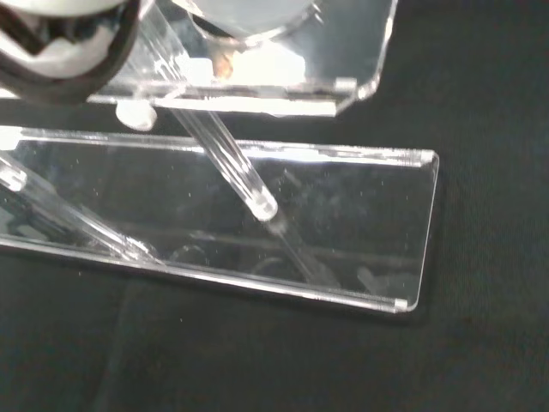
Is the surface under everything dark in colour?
Yes, the surface underneath is dark.

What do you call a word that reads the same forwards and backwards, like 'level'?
A palindrome

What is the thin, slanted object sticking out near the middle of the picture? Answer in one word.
Tube

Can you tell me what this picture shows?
It shows a clear plastic stand with see-through pieces slanting down over its lower plate, all on a dark surface.

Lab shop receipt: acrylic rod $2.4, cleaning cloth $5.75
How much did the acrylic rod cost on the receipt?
The acrylic rod cost $2.4.

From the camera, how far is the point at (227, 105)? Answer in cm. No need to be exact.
~15 centimeters

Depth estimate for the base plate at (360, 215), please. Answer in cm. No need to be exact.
~31 centimeters

